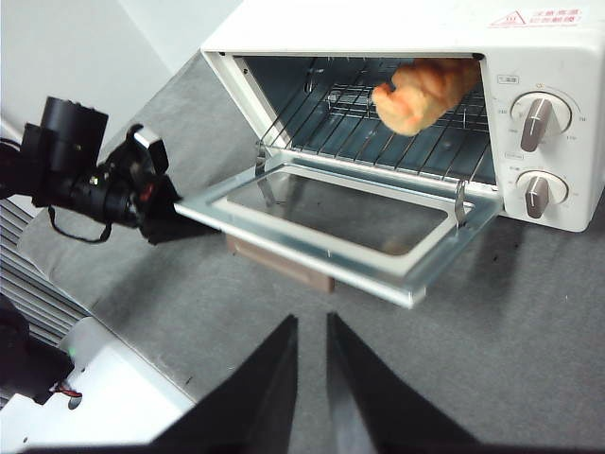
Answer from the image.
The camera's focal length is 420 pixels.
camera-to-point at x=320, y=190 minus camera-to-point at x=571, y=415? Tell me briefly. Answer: by 9.2 in
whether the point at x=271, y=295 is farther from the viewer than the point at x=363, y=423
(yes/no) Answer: Yes.
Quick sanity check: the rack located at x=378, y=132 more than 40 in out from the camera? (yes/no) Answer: No.
